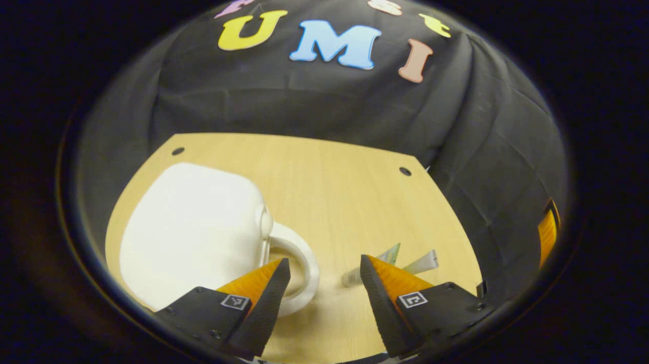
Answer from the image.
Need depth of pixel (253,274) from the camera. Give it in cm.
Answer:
9.8
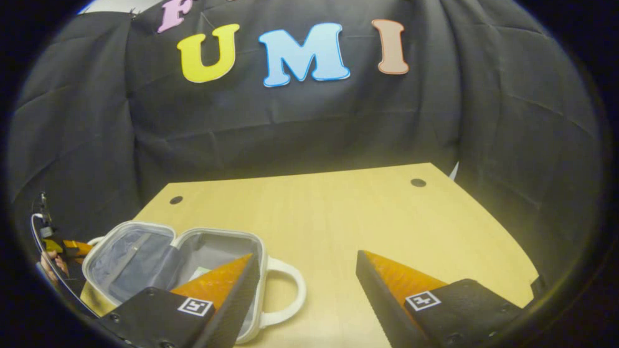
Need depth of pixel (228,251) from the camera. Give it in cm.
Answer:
37.1
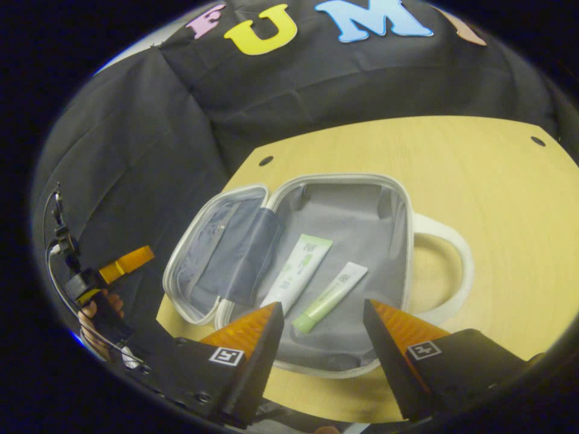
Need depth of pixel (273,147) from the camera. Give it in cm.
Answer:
66.0
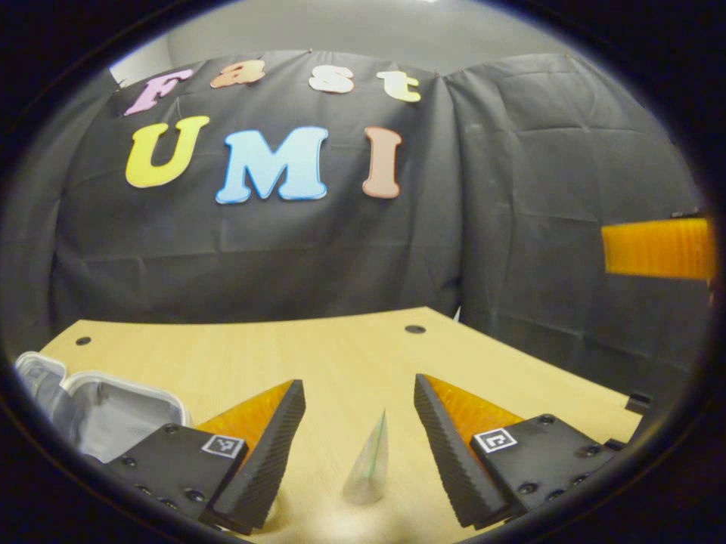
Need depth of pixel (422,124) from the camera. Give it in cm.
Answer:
81.5
